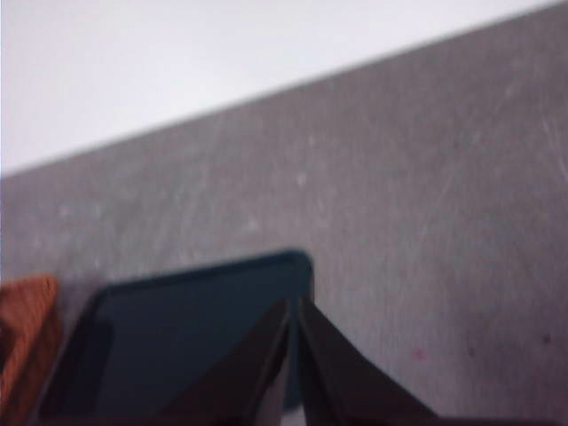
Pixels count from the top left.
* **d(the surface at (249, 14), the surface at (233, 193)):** 30.8 cm.
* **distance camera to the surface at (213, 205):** 53.5 cm.
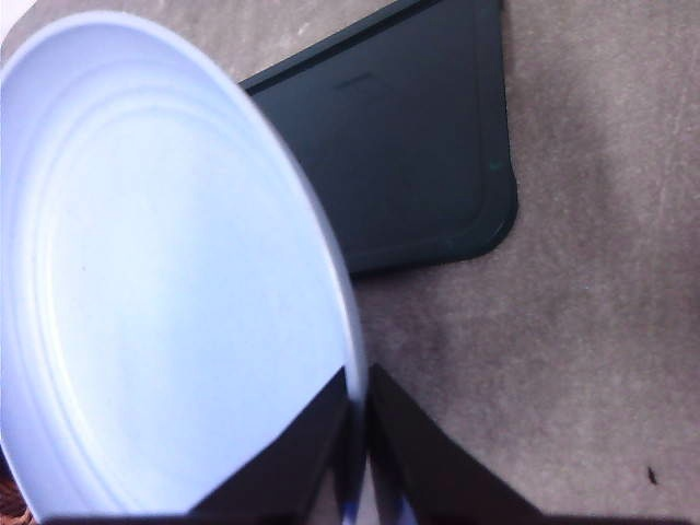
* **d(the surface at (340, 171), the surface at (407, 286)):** 8.3 cm.
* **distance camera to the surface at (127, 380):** 19.2 cm.
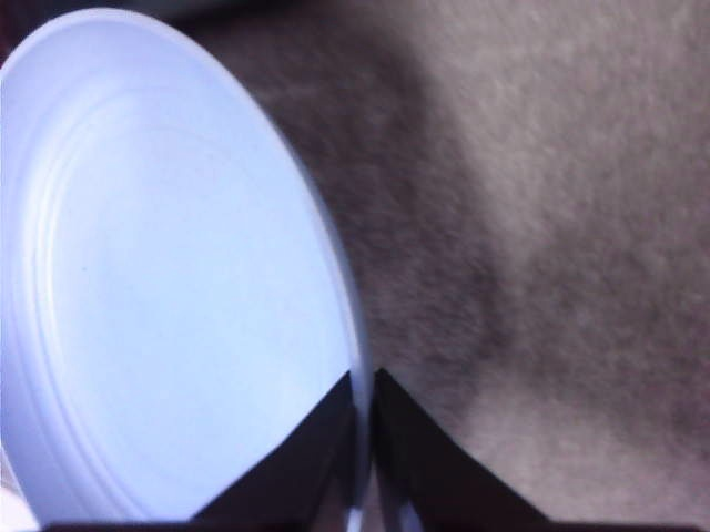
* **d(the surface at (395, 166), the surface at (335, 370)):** 6.0 cm.
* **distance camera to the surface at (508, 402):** 13.1 cm.
